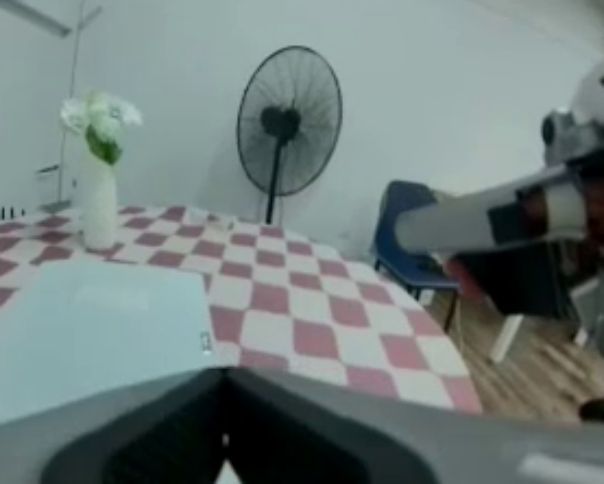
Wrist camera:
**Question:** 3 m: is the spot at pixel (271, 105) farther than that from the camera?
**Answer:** no

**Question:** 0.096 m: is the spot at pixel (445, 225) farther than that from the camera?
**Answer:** yes

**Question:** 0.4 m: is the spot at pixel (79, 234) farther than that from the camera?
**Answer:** yes

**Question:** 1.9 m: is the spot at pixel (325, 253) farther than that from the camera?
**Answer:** no

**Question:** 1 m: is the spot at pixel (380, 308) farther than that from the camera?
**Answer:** no

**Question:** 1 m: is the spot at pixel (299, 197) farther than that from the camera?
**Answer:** yes

